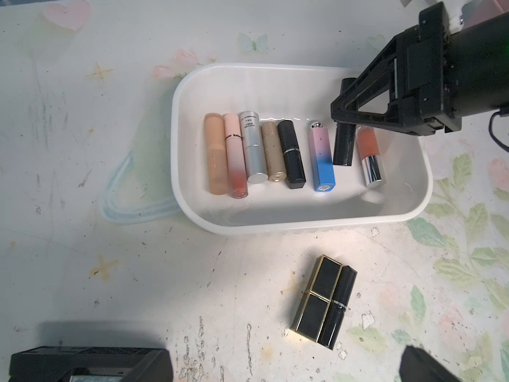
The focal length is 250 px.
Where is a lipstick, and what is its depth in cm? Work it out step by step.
Pixel: (287, 132)
Opposite edges: (284, 120), (297, 188)
Span in the image = sqrt((297 - 284)^2 + (188 - 120)^2) = 69 px
Real span: about 7.9 cm
Distance = focal length * real span / span in the image = 250 * 7.9 / 69 = 28.6 cm
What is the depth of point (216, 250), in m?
0.25
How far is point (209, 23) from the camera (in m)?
0.34
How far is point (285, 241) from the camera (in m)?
0.27
